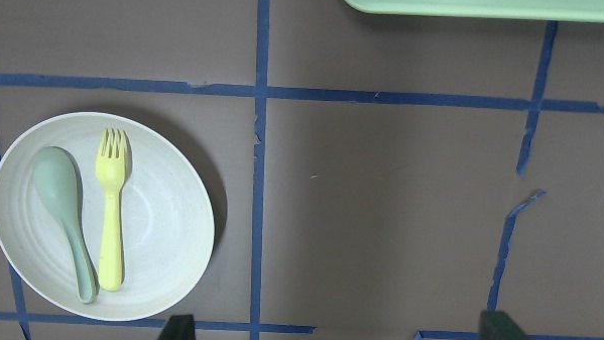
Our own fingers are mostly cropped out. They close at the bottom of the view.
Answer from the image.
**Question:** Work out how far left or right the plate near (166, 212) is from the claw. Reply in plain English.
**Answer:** Compared with the fingertips, the plate near (166, 212) sits off to the side by 14.5 cm to the left.

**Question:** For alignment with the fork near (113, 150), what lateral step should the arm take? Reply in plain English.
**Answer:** The left/right displacement of the fork relative to the tool tip is 18.3 cm to the left.

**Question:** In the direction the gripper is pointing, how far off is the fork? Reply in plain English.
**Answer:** The fingertips would draw even with the fork after a forward move of 26.5 cm.

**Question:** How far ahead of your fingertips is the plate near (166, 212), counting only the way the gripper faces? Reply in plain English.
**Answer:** In the pointing direction, the distance still to close between the jaws and the plate near (166, 212) is 28.4 cm.

